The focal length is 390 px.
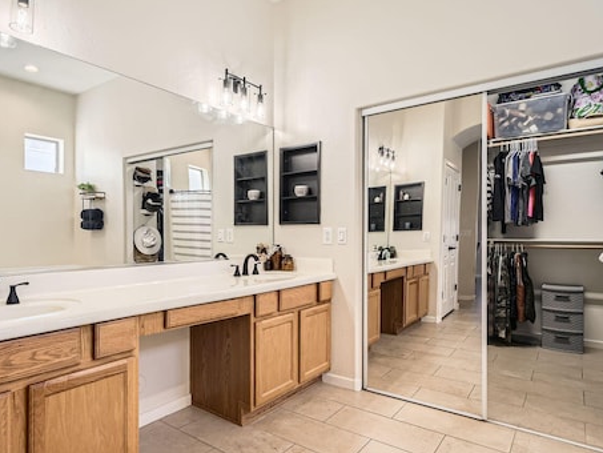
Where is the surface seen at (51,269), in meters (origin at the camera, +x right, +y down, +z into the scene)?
(-1.29, 0.22, 1.84)

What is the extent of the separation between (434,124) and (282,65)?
4.45 ft

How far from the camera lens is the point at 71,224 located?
196 cm

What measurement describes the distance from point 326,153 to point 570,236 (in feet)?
6.34

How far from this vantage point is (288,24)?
334 centimetres

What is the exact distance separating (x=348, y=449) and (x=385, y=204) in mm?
1736

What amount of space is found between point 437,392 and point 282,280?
4.56 ft

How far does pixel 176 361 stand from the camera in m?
2.51

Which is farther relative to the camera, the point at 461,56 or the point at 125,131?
the point at 461,56

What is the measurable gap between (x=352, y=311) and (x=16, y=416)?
226 centimetres

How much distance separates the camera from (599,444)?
2318 mm

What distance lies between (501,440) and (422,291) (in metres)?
1.10

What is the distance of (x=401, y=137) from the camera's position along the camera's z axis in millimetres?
3002

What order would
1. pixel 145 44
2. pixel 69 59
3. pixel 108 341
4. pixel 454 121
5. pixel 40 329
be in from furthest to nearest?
pixel 454 121, pixel 145 44, pixel 69 59, pixel 108 341, pixel 40 329

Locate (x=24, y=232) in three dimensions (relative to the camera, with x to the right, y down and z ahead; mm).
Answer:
(-1382, 29, 1764)

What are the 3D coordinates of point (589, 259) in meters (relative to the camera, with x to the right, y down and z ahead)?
(2.13, 0.25, 3.19)

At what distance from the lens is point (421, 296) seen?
3.15m

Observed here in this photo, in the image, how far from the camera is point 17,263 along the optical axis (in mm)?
1717

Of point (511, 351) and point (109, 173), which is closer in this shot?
point (109, 173)

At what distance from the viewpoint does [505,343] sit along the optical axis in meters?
3.54

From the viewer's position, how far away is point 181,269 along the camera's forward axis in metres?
2.59

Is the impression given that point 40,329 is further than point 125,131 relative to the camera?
No

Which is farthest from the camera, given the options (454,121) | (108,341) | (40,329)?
(454,121)
